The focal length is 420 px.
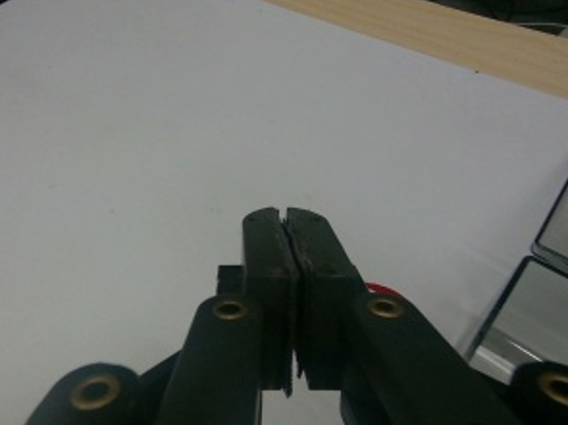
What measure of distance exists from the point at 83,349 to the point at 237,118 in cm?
16.2

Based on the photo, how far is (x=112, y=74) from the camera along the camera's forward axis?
0.309 metres

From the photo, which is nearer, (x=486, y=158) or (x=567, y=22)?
(x=486, y=158)

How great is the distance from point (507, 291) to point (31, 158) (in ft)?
0.898

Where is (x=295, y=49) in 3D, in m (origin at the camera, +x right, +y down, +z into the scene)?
(0.008, -0.120, 0.311)

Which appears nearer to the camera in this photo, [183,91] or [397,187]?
[397,187]

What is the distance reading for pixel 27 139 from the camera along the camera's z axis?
26.9cm

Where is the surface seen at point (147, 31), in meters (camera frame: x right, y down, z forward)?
(-0.115, -0.152, 0.342)

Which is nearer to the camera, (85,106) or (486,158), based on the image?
(486,158)

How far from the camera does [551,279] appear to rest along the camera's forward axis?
161 millimetres

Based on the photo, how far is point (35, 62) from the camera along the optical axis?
326 mm

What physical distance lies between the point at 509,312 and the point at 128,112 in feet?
0.812

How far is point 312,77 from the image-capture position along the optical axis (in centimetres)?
28.8

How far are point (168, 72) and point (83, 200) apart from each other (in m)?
0.125

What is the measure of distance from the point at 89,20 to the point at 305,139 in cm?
25.2

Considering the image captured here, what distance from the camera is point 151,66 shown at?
12.24 inches

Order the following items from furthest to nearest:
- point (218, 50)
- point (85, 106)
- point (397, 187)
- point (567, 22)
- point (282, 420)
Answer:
point (567, 22), point (218, 50), point (85, 106), point (397, 187), point (282, 420)

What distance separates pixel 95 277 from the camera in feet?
0.663

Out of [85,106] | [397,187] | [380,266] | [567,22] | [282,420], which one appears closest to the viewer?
[282,420]

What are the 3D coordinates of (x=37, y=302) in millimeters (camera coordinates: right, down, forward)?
(-122, 45, 195)

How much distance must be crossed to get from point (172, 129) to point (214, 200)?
69 mm

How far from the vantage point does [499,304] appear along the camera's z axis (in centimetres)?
17.7

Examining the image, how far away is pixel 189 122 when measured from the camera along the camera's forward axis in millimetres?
268
